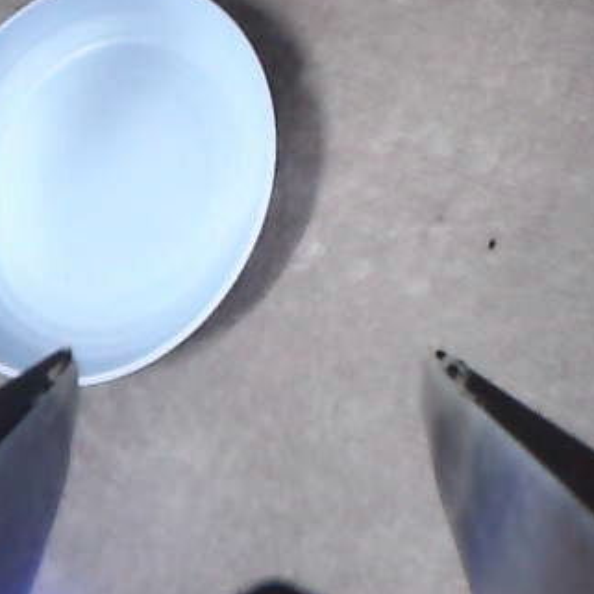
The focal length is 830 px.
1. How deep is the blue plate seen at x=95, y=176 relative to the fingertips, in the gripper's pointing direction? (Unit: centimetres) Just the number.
28.2
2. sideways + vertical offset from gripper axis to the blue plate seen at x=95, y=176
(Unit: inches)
3.3 to the left, 2.5 down
